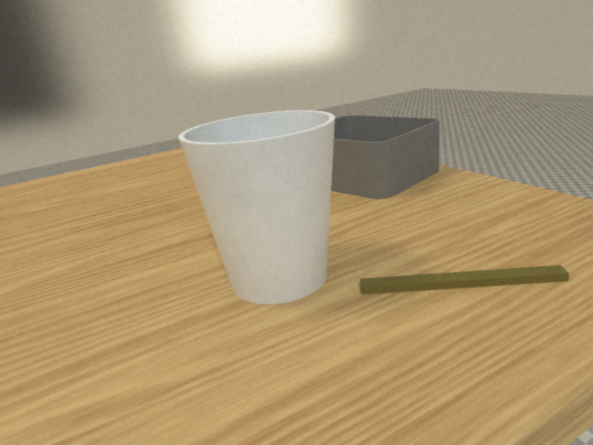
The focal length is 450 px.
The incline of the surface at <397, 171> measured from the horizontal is 90°.
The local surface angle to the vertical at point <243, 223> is 8°.
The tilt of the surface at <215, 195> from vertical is 8°.
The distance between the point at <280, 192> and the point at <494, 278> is 13.2 centimeters.
